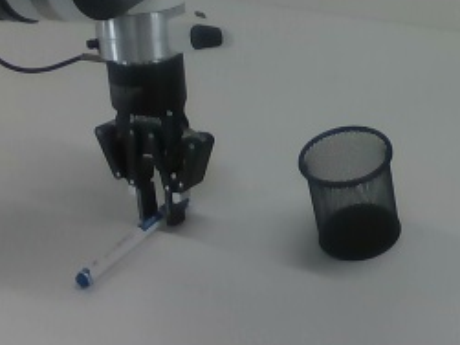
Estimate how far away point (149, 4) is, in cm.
105.3
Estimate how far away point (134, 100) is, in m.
1.080
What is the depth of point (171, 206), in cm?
112.9
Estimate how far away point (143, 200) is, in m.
1.151
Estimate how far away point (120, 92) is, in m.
1.084
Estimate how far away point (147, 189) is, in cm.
115.4
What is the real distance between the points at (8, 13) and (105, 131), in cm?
19.0
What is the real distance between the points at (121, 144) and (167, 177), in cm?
7.5
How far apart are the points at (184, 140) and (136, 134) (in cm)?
5.3
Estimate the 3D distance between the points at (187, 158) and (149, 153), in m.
0.051
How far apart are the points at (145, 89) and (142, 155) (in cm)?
8.7
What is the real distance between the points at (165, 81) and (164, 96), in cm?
1.5
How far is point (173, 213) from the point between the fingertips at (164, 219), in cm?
2.8
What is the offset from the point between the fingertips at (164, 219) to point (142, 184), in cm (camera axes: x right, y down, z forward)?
-2.1, -3.7, -0.8
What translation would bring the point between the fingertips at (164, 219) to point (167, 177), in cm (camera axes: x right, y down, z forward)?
1.1, -4.7, -3.7
